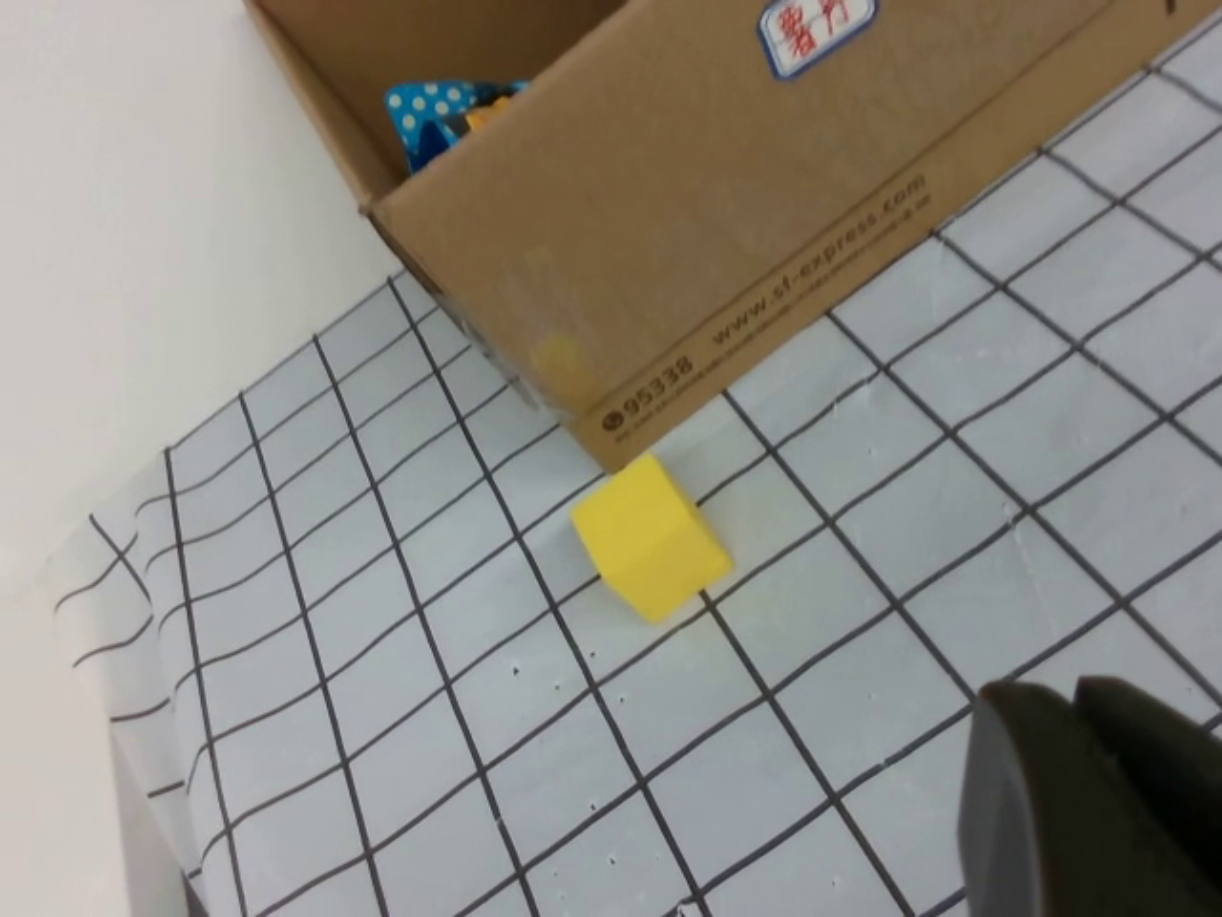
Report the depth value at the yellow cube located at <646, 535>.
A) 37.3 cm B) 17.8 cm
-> A)
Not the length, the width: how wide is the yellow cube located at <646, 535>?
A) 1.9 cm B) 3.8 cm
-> B)
